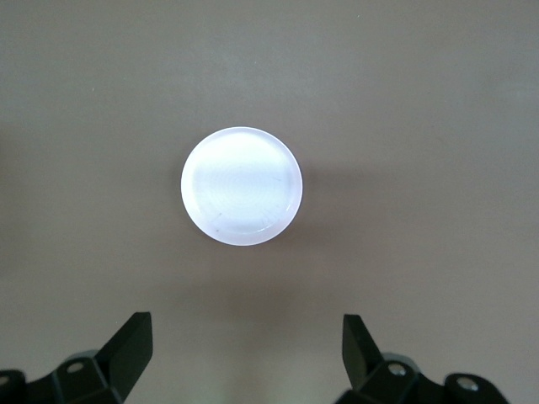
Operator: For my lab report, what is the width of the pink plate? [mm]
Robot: roughly 187 mm
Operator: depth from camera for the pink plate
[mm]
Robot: roughly 519 mm
